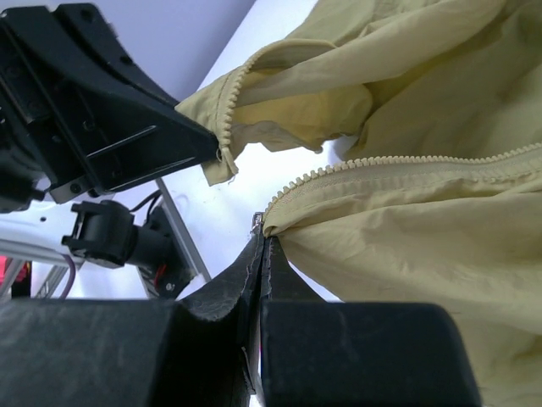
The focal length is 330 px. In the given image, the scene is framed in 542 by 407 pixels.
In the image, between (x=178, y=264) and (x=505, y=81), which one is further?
(x=178, y=264)

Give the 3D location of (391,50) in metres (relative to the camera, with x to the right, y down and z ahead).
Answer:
(0.072, -0.095, 0.208)

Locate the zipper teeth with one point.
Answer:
(381, 160)

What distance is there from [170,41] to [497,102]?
0.628 metres

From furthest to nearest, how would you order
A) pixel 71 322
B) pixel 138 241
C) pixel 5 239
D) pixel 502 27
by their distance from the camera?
1. pixel 5 239
2. pixel 138 241
3. pixel 502 27
4. pixel 71 322

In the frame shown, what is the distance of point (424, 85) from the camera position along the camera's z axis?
263 mm

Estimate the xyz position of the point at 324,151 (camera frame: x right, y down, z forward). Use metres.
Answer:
(0.055, -0.060, 0.394)

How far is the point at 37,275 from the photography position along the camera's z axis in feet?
3.924

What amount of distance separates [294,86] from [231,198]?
32.3 cm

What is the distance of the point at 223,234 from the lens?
47.6cm

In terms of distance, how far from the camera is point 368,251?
0.139 metres

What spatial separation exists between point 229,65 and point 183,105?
51.3cm

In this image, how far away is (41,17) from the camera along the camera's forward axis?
0.163 m

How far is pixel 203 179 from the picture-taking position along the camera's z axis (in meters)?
0.556

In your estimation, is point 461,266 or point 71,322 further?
point 461,266

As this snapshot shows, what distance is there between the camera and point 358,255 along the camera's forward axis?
13.8 cm

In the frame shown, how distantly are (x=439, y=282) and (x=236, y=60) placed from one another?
57.8 cm

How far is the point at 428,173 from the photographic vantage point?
16.3 cm
